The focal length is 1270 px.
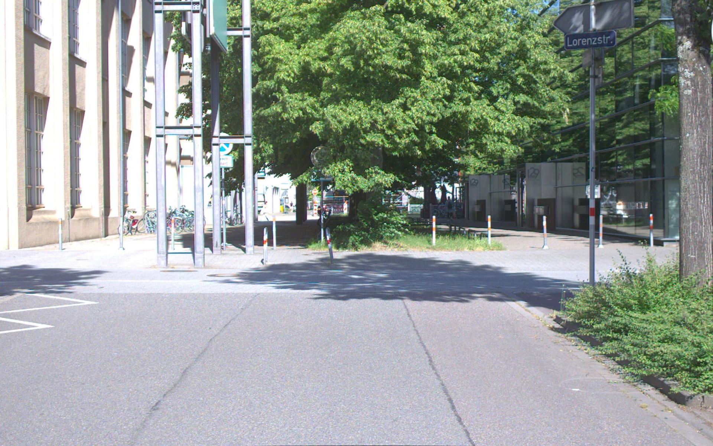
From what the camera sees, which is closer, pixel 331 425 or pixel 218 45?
pixel 331 425

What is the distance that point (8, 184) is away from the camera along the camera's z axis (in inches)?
1389

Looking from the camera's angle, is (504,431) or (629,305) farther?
(629,305)

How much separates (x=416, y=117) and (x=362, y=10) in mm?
3591

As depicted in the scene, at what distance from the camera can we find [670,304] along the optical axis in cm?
1156

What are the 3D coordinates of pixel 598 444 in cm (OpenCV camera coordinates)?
(150, 137, 779)

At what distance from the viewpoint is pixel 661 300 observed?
11580 millimetres

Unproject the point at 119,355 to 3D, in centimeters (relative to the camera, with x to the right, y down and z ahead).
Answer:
(-222, 129, 1204)

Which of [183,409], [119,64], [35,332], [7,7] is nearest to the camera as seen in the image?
[183,409]

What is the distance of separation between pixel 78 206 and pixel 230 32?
42.5ft

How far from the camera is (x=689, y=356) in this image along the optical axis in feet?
31.4

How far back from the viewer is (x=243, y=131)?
121 ft

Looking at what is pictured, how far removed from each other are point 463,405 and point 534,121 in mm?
27632

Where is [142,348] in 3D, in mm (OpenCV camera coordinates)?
(-2056, 1258, 12373)

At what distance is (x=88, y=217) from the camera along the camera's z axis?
43.3 meters

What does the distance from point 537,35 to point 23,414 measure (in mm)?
29313

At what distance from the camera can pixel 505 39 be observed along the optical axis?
33.9m

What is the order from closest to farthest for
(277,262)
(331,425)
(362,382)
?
(331,425) → (362,382) → (277,262)

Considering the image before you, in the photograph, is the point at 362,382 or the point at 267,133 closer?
the point at 362,382

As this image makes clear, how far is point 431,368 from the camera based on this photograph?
10948mm

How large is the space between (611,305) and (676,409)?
137 inches

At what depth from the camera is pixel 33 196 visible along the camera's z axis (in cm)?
3590

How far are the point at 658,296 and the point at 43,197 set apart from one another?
30.5 metres
